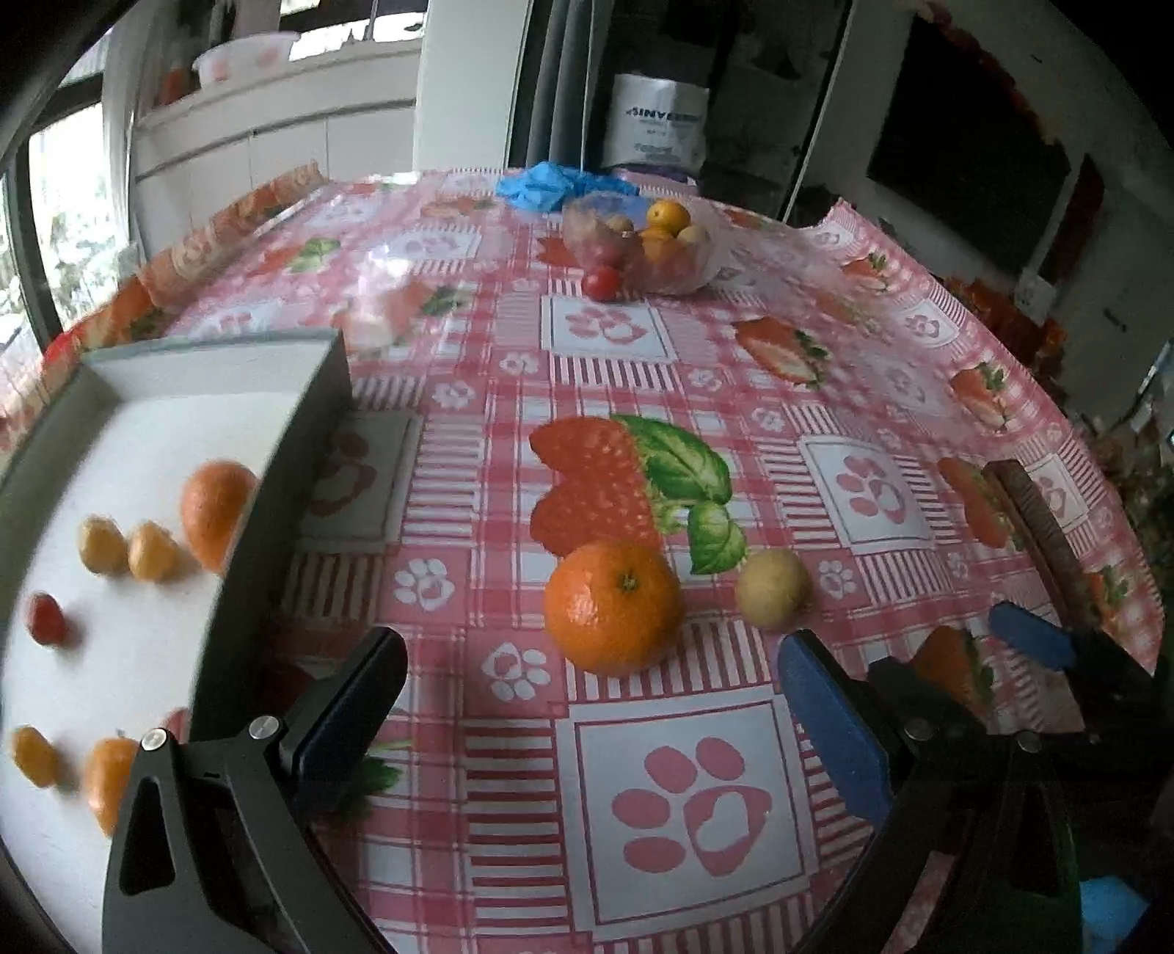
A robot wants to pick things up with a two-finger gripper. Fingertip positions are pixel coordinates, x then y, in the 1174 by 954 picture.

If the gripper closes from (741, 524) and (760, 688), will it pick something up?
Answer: Yes

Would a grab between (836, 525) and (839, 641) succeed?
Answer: No

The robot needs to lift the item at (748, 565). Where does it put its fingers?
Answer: [[715, 553], [804, 647]]

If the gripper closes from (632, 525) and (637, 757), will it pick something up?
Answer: Yes

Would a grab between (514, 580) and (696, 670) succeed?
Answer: Yes

